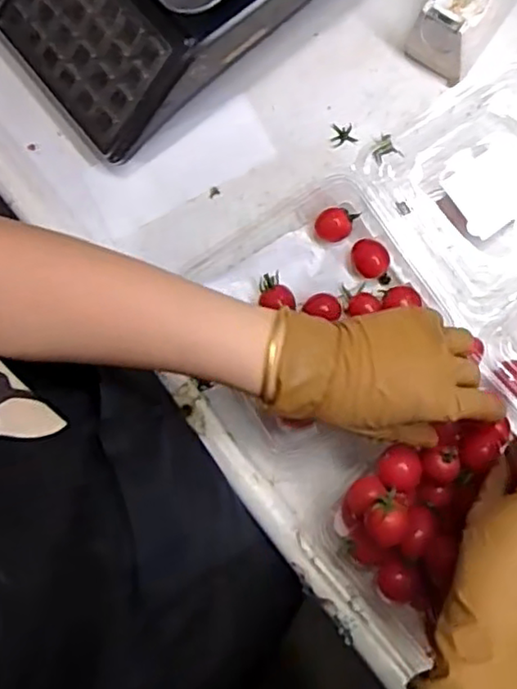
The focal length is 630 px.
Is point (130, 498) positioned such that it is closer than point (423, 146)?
Yes

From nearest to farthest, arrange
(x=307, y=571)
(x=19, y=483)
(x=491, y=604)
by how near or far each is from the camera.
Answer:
(x=19, y=483) → (x=491, y=604) → (x=307, y=571)

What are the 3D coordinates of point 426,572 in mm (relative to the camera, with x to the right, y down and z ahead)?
(120, 152, 458)

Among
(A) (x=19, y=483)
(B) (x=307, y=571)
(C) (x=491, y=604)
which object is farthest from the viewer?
(B) (x=307, y=571)

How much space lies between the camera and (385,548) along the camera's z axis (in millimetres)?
470

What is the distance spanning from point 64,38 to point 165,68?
0.105 metres

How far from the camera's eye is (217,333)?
37.3 centimetres

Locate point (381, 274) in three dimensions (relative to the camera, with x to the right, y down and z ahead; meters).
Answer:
(0.104, -0.059, 0.516)

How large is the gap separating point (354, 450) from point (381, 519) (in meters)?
0.076

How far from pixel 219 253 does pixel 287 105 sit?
0.150 meters

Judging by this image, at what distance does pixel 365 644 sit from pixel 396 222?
1.038 ft

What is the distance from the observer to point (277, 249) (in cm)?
53.6

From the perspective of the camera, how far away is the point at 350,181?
52.5 centimetres

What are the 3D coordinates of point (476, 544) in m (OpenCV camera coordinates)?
(0.130, 0.114, 0.380)

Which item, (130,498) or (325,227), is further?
(325,227)

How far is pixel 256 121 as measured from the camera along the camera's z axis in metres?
0.551

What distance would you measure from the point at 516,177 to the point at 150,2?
0.327m

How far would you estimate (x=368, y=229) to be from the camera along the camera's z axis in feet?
1.708

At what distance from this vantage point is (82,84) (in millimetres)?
537

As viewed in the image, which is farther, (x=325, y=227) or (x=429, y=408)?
(x=325, y=227)

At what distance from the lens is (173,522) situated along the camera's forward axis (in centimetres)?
43.5

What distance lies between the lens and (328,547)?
20.30 inches
